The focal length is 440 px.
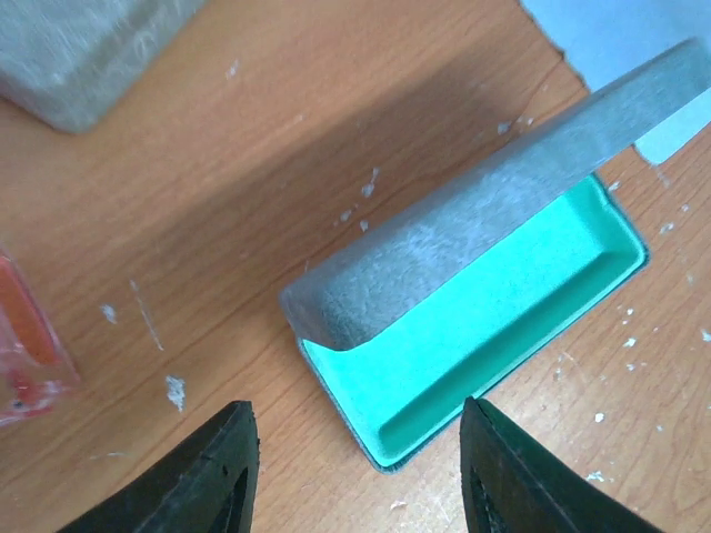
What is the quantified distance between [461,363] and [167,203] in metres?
0.14

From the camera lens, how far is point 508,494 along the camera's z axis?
0.07 m

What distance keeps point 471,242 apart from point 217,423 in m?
0.07

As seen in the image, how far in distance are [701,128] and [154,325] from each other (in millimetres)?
310

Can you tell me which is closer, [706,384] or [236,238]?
[236,238]

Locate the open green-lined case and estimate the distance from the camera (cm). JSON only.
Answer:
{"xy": [489, 317], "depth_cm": 19.5}

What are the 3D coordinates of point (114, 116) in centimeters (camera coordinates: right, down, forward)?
(-9.7, -6.2, 17.6)

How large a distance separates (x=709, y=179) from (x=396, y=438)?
0.23 m

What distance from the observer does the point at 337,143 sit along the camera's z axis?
0.20m

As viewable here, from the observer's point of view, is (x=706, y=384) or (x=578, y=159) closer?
(x=578, y=159)

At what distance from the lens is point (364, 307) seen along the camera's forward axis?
0.10 m

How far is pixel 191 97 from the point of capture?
0.608 feet

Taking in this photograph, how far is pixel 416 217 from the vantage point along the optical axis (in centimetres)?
10.8

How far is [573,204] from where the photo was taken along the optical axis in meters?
0.21

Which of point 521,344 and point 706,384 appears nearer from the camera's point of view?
point 521,344

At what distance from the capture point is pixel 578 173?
4.71 inches

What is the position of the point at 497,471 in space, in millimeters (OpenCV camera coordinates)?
(24, 34, 72)

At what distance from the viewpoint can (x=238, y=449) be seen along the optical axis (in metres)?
0.08
